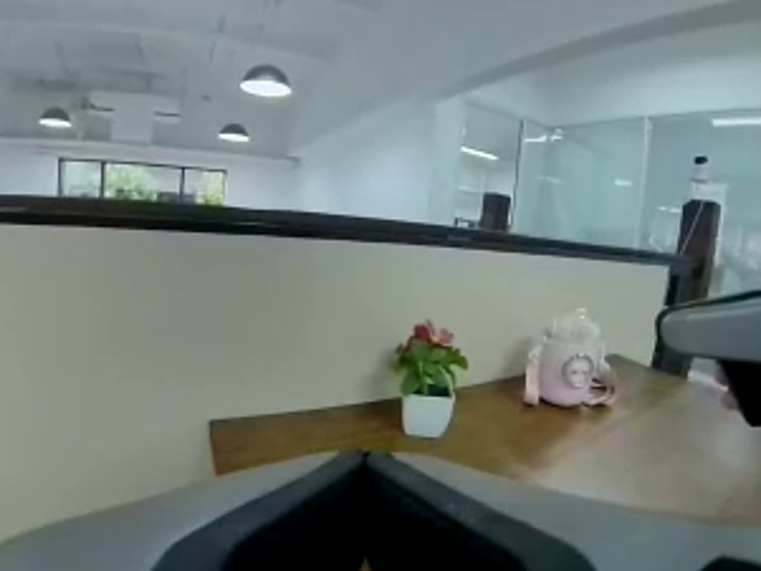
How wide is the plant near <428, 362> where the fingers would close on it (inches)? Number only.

3.7

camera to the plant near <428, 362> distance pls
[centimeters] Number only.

48.4

